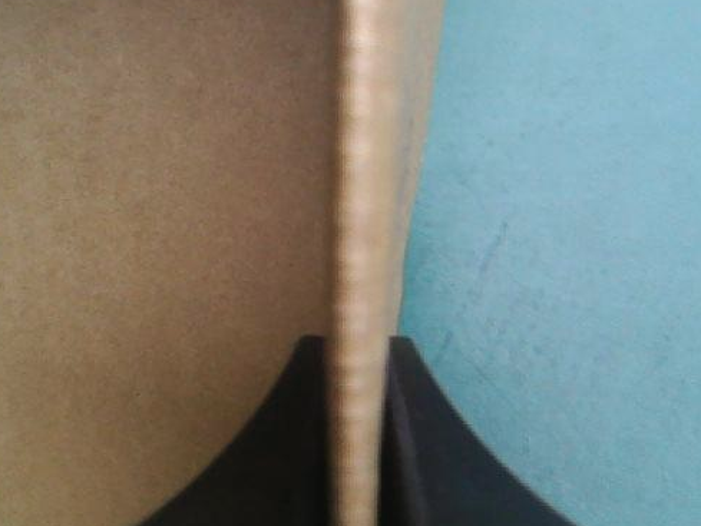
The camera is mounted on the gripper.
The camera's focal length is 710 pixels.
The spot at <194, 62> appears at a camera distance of 0.161 meters.
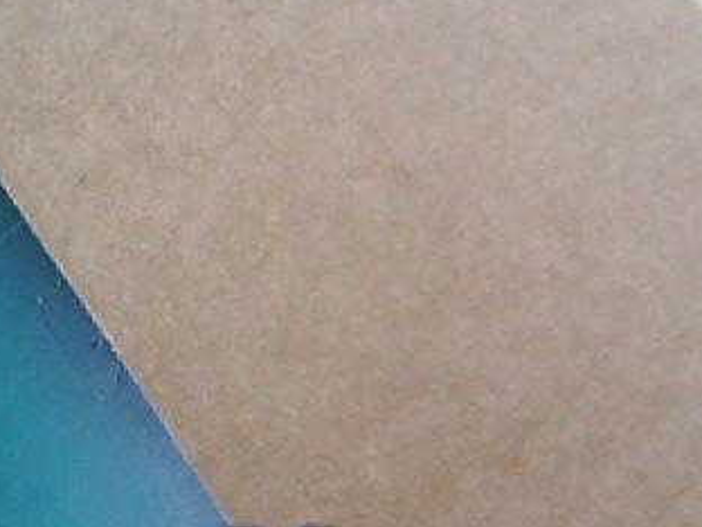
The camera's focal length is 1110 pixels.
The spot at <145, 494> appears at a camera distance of 0.194 meters.
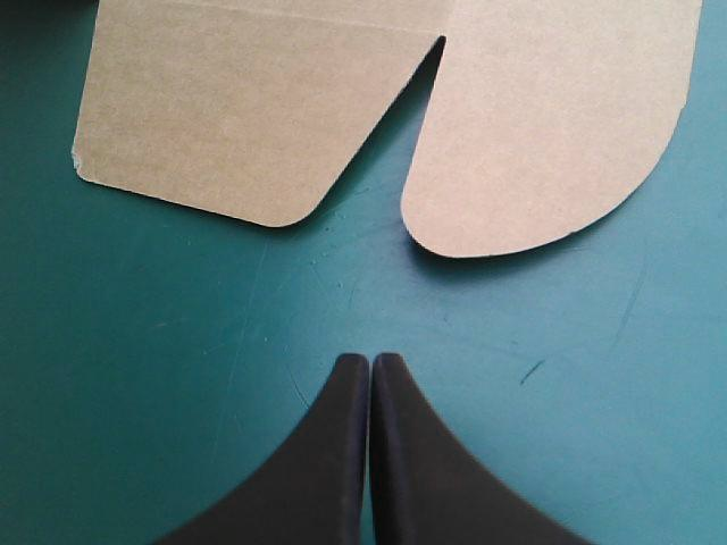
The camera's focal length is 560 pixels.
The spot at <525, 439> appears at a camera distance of 0.187 meters.
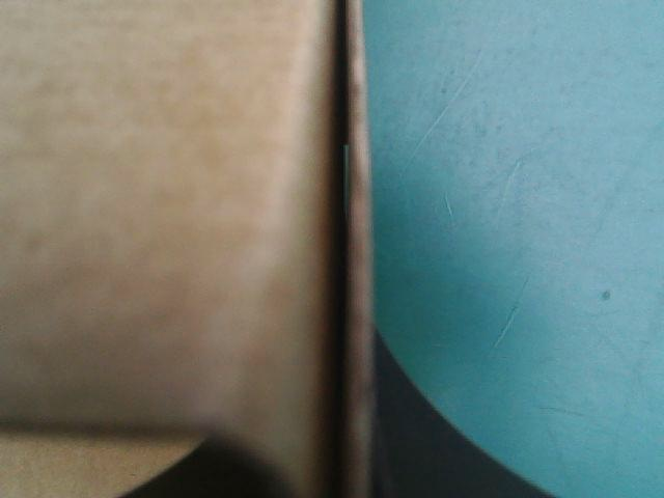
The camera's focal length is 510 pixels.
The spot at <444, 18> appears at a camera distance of 0.242 meters.
